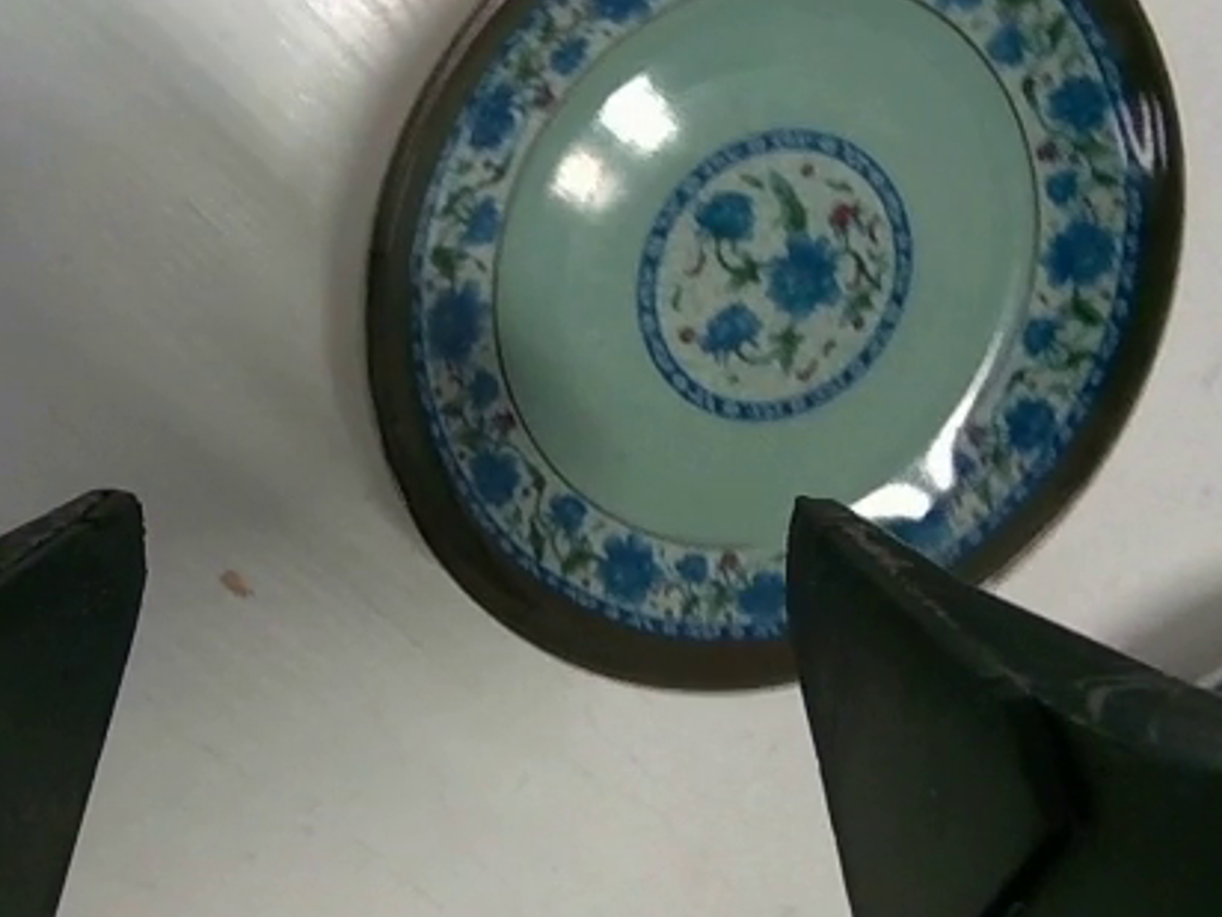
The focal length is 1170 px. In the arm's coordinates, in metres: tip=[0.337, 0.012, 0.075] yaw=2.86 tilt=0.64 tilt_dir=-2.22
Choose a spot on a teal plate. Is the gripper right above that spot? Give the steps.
Teal plate: pixel (775, 247)
Where the gripper would land: (399, 416)
Gap right in the image ≈ 0.069 m
Gap up in the image ≈ 0.023 m
Image right, in the arm's axes = (cos(yaw), sin(yaw)) = (cos(2.86), sin(2.86)) = (-0.961, 0.278)
Image up, in the arm's axes = (-sin(yaw), cos(yaw)) = (-0.278, -0.961)
Move = gap right × image right + gap up × image up = 0.069 × (-0.961, 0.278) + 0.023 × (-0.278, -0.961) = (-0.073, -0.003) m
Target = tip + move = (0.337, 0.012) + (-0.073, -0.003) = (0.264, 0.009) m
Distance to move = √((-0.073)² + (-0.003)²) = 0.073 m
Lined up (within 0.02 m)? 0.073 ≥ 0.02, so no
